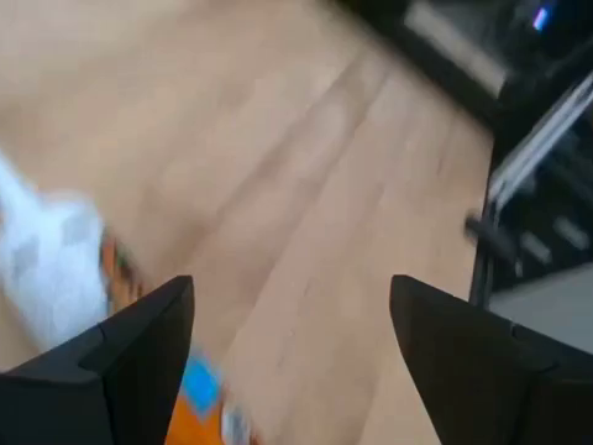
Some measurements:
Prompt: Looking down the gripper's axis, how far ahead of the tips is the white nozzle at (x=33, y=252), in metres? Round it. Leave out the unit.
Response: 0.05

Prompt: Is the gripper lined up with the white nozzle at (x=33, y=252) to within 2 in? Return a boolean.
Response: false

